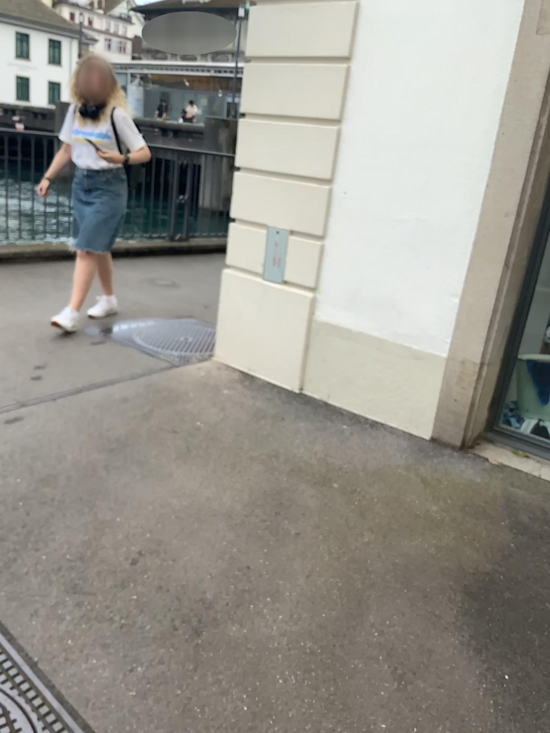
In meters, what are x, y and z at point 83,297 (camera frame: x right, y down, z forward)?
(-1.24, -0.39, 4.03)

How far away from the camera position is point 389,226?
2.94 meters

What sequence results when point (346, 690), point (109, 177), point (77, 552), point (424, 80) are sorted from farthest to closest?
1. point (109, 177)
2. point (424, 80)
3. point (77, 552)
4. point (346, 690)

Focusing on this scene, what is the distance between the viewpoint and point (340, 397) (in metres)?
3.28

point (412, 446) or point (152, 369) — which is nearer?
point (412, 446)

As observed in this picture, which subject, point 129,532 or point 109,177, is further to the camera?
point 109,177

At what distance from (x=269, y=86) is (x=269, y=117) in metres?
0.15

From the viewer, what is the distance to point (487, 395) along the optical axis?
290cm

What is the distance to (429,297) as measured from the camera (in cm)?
288

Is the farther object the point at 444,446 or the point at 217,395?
the point at 217,395

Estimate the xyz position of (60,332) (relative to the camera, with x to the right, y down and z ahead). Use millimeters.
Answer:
(-1357, -167, 3936)

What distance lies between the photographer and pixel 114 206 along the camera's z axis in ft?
12.8

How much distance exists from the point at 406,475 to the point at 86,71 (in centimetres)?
295

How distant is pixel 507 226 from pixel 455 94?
0.60m

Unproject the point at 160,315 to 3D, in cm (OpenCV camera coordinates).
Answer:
(-84, -32, 460)

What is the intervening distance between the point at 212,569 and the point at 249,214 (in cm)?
208

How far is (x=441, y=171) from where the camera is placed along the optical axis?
8.95 ft

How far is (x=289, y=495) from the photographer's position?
240 centimetres

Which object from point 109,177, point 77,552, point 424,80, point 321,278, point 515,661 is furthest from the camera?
point 109,177

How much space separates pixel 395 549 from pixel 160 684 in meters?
0.93

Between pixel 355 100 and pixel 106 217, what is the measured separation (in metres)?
1.75

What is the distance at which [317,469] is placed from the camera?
2613 mm

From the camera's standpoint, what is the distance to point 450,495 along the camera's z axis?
2521 millimetres
